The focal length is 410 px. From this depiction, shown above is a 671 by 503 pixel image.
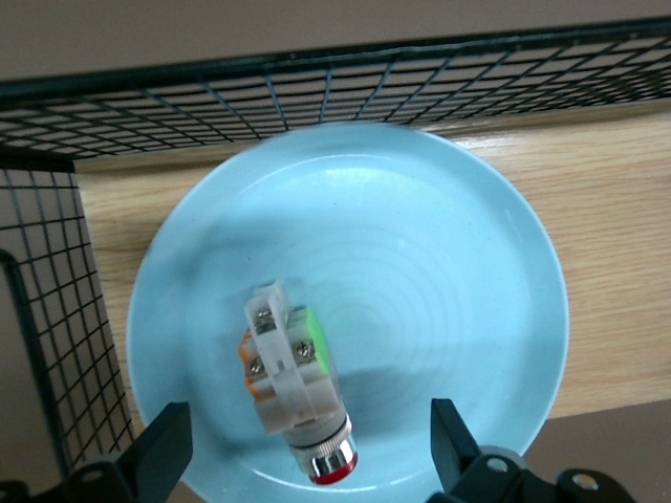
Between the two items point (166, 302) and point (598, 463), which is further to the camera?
point (598, 463)

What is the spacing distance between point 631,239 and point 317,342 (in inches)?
6.34

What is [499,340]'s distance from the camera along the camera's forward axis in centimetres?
19.3

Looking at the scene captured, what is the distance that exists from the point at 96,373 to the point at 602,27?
214 millimetres

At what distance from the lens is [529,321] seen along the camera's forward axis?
0.189 meters

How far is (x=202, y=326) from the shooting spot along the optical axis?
182 mm

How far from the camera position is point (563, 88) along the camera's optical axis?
135 millimetres

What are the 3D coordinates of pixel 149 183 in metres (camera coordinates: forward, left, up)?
(0.171, 0.080, 0.030)

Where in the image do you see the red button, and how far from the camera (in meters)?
[298,383], 0.154 meters

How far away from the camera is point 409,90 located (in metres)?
0.112

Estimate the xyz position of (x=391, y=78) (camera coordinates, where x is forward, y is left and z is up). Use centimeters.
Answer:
(9.7, -1.3, 4.3)

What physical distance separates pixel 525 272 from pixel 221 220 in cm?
13.6

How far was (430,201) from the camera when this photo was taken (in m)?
0.178

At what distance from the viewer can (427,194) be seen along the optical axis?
177 millimetres

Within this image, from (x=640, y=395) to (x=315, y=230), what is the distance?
0.193 m

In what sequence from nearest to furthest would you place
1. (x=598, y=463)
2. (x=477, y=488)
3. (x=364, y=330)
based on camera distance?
(x=477, y=488)
(x=364, y=330)
(x=598, y=463)

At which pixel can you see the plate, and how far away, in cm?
(440, 262), 18.6 cm

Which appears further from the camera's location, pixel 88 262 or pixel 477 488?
pixel 88 262

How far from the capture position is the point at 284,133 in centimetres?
15.7
